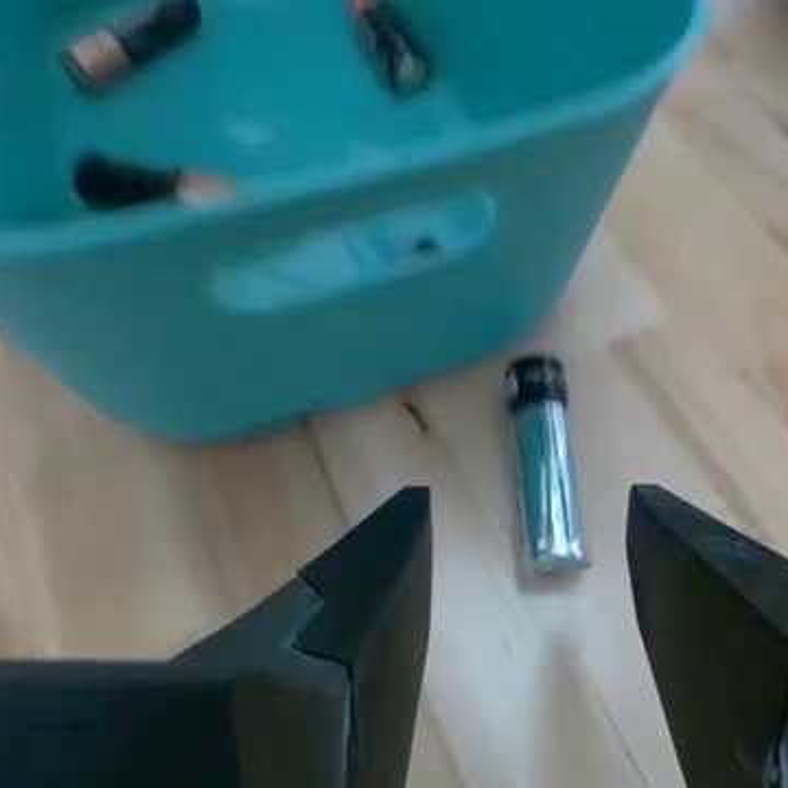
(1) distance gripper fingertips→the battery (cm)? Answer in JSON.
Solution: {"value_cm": 4.6}
